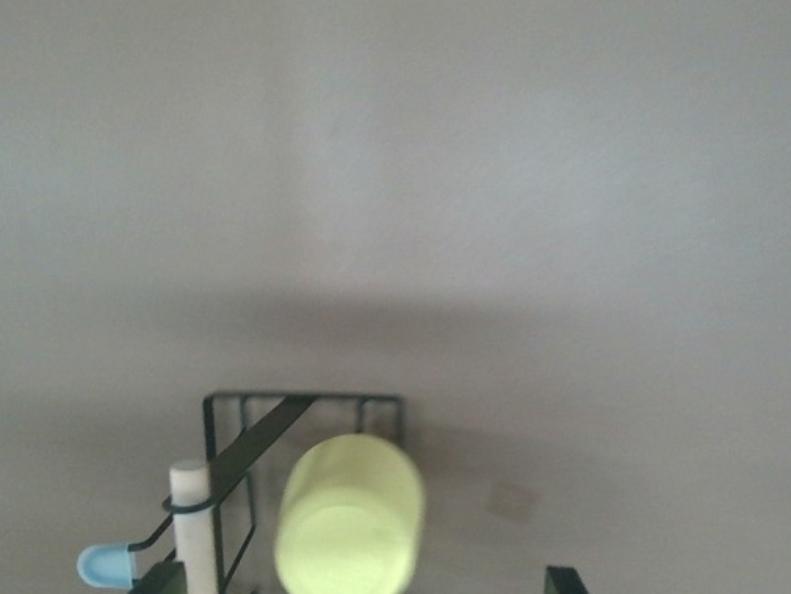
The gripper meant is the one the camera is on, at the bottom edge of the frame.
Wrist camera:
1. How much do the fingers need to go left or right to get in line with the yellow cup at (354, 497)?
Left by 13 mm.
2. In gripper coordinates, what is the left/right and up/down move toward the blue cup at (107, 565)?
Left by 120 mm and down by 40 mm.
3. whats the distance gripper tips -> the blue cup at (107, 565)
157 mm.
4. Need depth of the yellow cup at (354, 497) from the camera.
260 mm.
